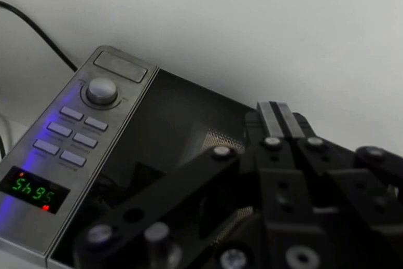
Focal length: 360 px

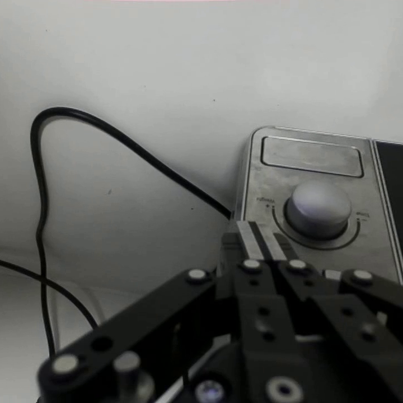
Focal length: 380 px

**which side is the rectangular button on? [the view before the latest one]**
left

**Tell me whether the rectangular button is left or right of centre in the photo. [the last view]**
right

